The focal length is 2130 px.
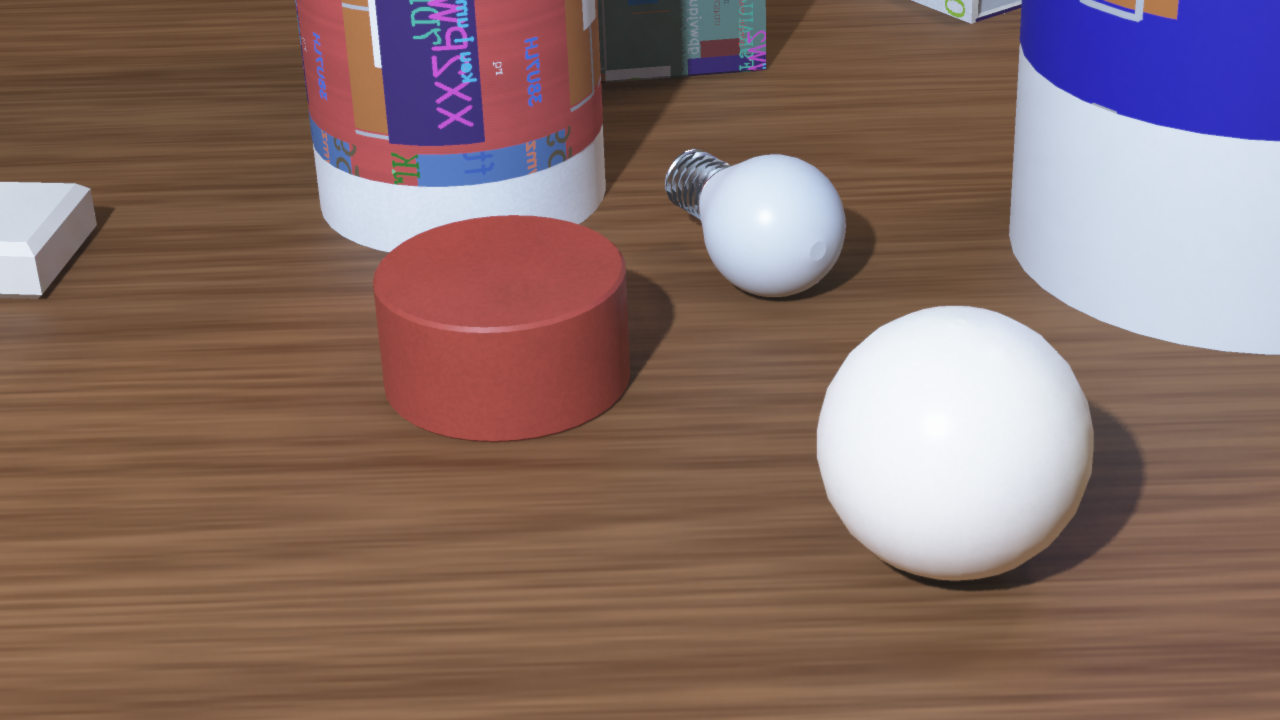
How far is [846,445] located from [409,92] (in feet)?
0.445

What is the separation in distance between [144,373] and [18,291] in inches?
1.60

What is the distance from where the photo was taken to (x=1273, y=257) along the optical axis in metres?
0.360

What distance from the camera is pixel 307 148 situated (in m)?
0.461

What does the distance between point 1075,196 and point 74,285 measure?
189 millimetres

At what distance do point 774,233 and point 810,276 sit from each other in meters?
0.012

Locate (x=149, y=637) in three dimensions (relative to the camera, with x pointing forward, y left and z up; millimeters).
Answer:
(310, 71, -40)

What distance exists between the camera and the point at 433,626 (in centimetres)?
31.0

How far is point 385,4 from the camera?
389mm

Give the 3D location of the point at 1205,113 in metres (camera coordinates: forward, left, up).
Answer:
(0.352, -0.093, 0.041)

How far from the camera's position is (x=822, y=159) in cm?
44.7

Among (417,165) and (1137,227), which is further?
(417,165)

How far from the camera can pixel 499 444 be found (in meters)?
0.353

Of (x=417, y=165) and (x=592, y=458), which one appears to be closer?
(x=592, y=458)

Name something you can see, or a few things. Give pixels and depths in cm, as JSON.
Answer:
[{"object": "cylinder", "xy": [503, 327], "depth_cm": 34.3}, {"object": "ball", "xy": [955, 443], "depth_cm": 29.1}]

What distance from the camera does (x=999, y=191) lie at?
1.412ft

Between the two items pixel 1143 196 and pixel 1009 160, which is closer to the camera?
pixel 1143 196

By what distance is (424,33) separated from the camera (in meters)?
0.391
